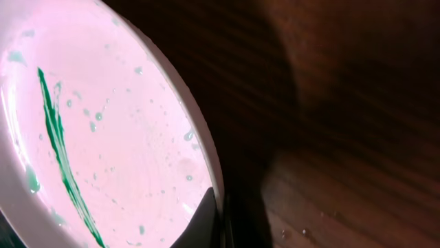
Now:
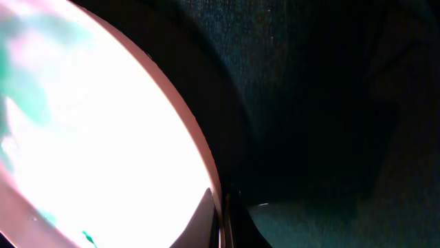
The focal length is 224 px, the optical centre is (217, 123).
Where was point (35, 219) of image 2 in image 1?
out of view
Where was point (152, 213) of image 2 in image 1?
out of view
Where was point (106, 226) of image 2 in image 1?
out of view
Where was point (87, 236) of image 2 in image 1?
out of view
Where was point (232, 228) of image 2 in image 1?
on the gripper
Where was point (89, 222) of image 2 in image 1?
out of view
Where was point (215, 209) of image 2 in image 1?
on the gripper
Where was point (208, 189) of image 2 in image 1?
on the gripper
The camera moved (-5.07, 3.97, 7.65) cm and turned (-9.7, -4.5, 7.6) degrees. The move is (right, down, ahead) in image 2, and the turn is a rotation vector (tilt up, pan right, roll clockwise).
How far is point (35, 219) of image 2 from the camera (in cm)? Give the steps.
Same point in image 1: out of view, so can't triangulate
Depth ≈ 16.4 cm
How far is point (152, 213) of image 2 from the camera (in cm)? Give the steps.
Same point in image 1: out of view, so can't triangulate
Depth ≈ 11.7 cm
